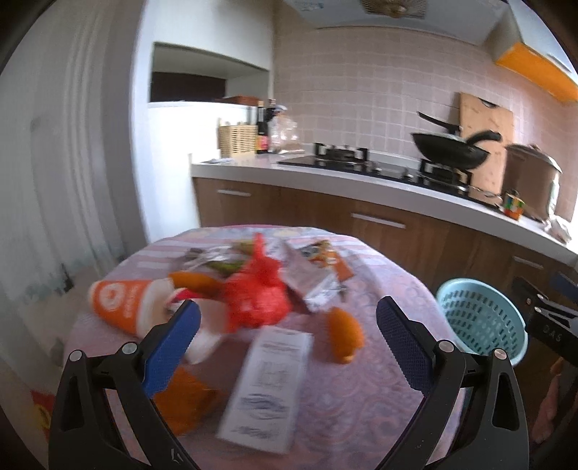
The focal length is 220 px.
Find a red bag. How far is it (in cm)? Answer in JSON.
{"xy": [255, 294], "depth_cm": 22.4}
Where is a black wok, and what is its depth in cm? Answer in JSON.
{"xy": [444, 149], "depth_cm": 52.3}
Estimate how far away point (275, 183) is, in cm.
64.1
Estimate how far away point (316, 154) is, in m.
0.858
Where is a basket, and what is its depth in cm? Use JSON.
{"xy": [237, 141], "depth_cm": 86.5}
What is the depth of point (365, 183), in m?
0.517
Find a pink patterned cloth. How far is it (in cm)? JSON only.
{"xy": [356, 408], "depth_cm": 17.0}
